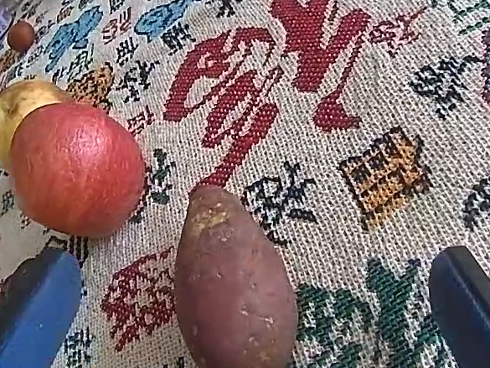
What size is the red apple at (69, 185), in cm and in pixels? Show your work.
Real size ~ 5.9 cm
Edge pixels: (54, 230), (97, 108)
Apparent size = sqrt((97 - 54)**2 + (230 - 108)**2) = 129 px
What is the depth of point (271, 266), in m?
0.157
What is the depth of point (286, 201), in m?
0.206
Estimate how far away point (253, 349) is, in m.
0.137
